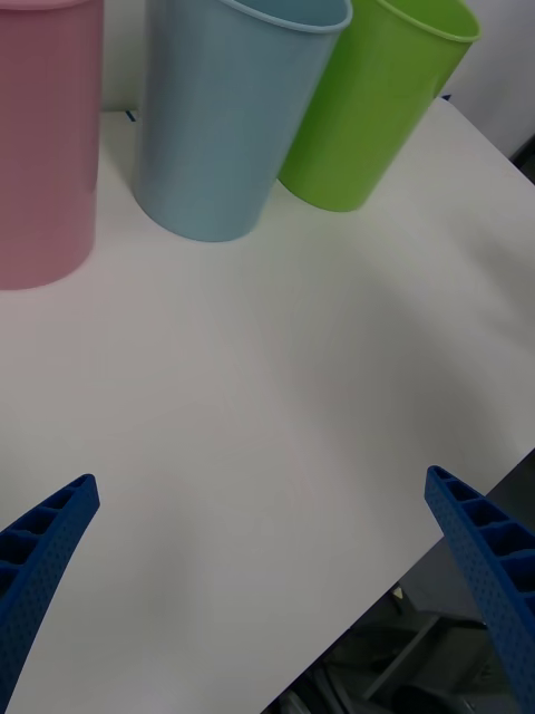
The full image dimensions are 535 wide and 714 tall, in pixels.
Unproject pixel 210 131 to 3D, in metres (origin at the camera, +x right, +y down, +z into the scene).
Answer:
(-0.047, -0.193, 0.368)

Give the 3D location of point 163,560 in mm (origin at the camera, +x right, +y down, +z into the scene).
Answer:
(-72, 141, 305)

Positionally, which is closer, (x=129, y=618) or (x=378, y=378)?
(x=129, y=618)

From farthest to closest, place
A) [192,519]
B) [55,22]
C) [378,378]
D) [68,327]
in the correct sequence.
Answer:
[378,378] → [68,327] → [192,519] → [55,22]

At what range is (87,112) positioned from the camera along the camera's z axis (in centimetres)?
29.4

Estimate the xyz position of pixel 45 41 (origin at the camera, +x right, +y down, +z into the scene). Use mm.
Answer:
(-120, -172, 235)

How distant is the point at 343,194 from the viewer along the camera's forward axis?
1.829ft

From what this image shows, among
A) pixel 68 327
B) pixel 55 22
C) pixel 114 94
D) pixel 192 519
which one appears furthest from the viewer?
pixel 114 94

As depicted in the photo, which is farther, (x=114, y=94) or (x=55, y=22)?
(x=114, y=94)

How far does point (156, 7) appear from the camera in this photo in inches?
12.59

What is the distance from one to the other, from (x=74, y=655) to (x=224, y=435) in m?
0.176

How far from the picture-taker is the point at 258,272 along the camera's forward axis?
0.480 metres

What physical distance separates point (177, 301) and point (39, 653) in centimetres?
29.0

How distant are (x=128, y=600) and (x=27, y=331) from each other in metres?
0.224

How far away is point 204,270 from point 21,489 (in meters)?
0.263

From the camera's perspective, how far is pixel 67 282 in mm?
398

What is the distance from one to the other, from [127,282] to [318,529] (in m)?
0.282

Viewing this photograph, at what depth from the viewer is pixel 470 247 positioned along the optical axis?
64.6 centimetres

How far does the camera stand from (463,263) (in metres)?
0.616

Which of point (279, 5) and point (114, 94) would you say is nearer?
point (279, 5)

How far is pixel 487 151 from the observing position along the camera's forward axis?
2.762 feet

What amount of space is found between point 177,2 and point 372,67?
0.702 feet

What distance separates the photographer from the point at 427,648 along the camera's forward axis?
565 millimetres
